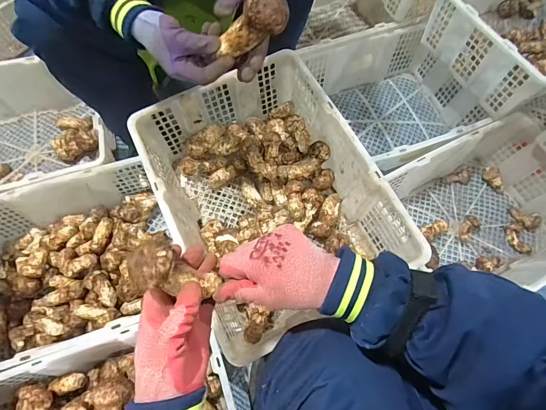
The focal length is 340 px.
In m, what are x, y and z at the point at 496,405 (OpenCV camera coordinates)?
(0.178, 0.160, 0.269)

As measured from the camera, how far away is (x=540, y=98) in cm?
79.7

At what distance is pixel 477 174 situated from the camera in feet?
2.96

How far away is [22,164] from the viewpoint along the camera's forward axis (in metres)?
0.91

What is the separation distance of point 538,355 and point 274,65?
596mm

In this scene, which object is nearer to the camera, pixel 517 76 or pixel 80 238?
pixel 517 76

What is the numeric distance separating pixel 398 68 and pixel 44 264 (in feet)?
3.54

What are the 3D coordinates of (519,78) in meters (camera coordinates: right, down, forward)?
(0.491, -0.250, 0.670)

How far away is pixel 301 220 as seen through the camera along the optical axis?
2.218 ft

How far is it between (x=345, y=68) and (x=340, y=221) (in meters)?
0.46

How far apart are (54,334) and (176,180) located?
389mm

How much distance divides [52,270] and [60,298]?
83 mm

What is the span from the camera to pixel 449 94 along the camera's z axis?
936mm

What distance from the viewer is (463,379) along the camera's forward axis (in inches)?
11.12

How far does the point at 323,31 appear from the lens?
107.5cm

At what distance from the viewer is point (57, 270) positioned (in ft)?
2.53

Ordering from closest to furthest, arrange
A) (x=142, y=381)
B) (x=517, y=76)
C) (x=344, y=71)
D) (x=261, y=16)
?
(x=142, y=381) < (x=261, y=16) < (x=517, y=76) < (x=344, y=71)

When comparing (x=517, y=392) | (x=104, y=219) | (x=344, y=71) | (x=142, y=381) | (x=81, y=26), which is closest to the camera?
(x=517, y=392)

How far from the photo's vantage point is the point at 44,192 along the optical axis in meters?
0.74

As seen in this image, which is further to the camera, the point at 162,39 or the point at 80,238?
the point at 80,238

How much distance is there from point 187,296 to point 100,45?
47.0cm

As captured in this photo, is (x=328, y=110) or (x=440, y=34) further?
(x=440, y=34)

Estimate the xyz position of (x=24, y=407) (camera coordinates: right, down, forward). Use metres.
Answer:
(-0.445, 0.363, 0.603)
